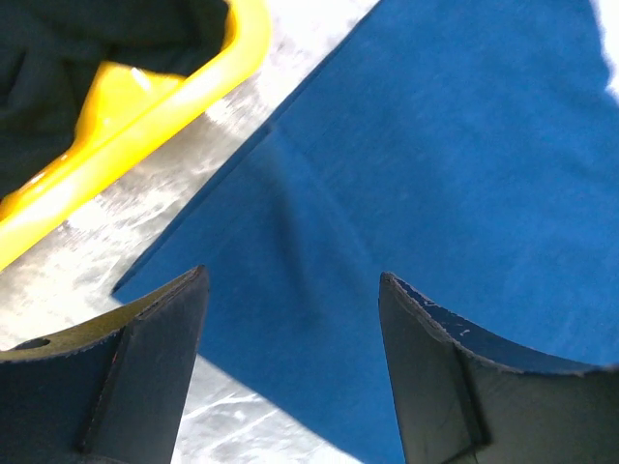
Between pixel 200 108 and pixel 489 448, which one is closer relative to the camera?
pixel 489 448

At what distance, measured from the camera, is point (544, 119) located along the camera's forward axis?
0.853 ft

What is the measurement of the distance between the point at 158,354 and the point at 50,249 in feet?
0.412

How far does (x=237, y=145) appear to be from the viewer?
0.664 ft

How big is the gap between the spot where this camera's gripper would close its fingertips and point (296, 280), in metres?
0.079

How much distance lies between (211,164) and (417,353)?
146 mm

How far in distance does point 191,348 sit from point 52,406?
7.0 centimetres

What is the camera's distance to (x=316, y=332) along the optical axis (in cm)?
24.2

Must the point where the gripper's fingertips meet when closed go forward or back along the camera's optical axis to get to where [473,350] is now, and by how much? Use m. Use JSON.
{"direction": "back", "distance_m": 0.074}

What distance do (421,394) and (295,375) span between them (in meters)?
0.166

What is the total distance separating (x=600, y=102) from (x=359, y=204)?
20.1 centimetres

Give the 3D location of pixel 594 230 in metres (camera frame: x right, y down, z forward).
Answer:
(0.234, -0.003, 0.306)

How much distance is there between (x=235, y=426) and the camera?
0.247 meters

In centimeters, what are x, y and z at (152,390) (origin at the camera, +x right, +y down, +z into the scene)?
(-4.1, 4.1, 9.8)

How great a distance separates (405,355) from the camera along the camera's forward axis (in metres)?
0.109

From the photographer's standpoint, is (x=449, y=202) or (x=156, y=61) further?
(x=449, y=202)

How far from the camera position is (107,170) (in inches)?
5.11

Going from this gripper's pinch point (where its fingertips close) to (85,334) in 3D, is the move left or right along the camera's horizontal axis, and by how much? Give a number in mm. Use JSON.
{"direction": "left", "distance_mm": 43}

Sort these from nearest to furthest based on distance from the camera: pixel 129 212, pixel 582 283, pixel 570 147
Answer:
pixel 129 212
pixel 570 147
pixel 582 283

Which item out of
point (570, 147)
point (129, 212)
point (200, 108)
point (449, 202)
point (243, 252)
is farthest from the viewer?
point (570, 147)

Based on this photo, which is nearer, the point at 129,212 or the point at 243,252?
the point at 129,212

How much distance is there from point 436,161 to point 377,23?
89 mm

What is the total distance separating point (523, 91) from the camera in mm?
249

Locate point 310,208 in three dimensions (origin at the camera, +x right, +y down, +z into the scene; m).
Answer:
(0.002, -0.015, 0.221)

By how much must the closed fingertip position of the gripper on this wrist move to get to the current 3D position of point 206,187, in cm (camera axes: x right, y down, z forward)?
(-4.8, -4.3, 5.2)

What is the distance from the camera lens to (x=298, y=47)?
0.652 feet

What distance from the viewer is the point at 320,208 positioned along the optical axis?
0.734ft
